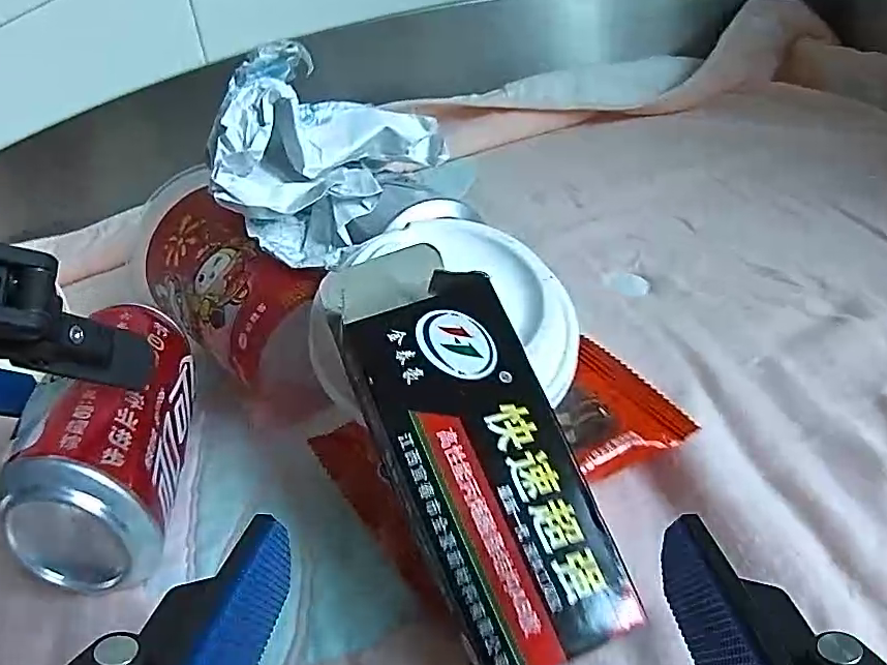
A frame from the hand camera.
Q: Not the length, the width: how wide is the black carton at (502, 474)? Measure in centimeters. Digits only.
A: 5
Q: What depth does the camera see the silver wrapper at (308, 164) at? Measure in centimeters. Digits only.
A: 24
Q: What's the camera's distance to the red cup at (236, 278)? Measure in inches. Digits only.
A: 9
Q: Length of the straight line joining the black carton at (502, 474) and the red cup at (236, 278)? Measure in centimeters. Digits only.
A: 14
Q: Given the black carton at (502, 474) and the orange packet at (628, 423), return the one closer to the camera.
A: black carton
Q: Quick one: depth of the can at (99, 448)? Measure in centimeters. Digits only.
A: 17
